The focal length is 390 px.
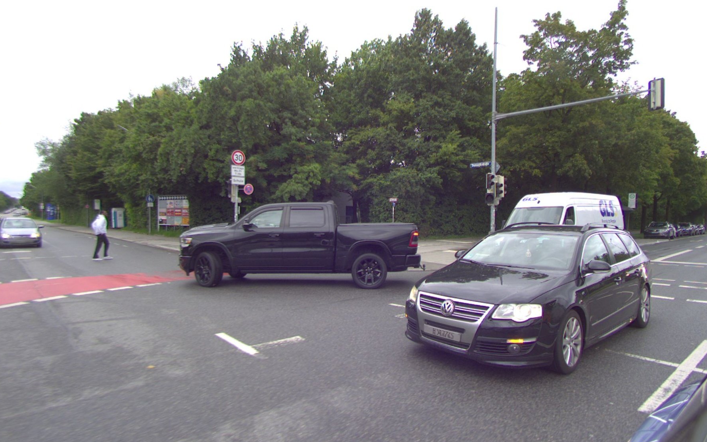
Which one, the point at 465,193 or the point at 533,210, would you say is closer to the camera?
the point at 533,210

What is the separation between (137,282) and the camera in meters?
9.23

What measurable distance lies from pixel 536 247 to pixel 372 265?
151 inches

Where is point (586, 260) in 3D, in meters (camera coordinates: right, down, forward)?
(3.04, 0.49, 5.22)

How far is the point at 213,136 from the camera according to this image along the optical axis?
24.0 meters

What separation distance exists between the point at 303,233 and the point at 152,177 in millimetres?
19052

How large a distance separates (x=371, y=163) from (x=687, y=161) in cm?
3699

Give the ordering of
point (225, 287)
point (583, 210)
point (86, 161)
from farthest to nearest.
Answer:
point (86, 161), point (583, 210), point (225, 287)

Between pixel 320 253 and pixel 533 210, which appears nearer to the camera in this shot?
pixel 320 253

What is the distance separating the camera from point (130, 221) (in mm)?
35963

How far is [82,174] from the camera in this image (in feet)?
133

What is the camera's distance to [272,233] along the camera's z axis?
8.91 m

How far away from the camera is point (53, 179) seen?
54.6 m

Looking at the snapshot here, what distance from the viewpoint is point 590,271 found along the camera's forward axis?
14.6 feet

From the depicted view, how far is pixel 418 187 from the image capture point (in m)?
23.3

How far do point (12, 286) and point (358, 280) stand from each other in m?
7.69

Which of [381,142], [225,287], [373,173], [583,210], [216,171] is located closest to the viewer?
[225,287]

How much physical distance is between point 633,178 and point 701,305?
110 feet

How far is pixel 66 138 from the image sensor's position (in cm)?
4995

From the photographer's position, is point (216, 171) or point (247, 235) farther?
point (216, 171)

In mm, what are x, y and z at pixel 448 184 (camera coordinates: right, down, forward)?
(6410, -2366, 26725)

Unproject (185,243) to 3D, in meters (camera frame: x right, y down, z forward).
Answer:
(-3.88, 0.49, 9.01)

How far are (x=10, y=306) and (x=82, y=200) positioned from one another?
56.6 m
